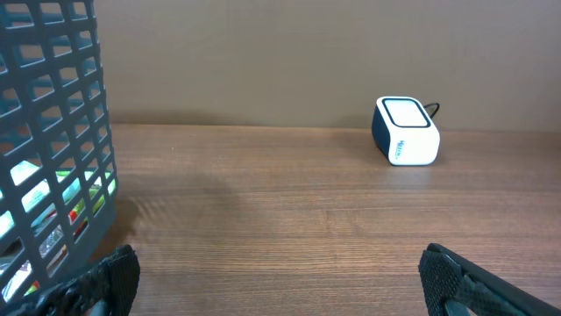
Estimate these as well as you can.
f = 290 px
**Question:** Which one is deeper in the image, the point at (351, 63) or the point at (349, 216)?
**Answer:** the point at (351, 63)

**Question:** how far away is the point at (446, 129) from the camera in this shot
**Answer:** roughly 25.5 inches

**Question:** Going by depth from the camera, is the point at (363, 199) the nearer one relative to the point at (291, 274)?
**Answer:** no

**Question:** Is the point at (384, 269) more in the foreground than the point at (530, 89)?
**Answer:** yes

